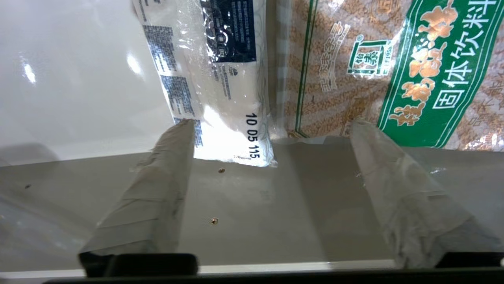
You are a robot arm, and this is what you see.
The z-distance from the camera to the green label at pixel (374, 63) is 20 centimetres.
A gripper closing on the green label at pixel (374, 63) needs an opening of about 3 centimetres.
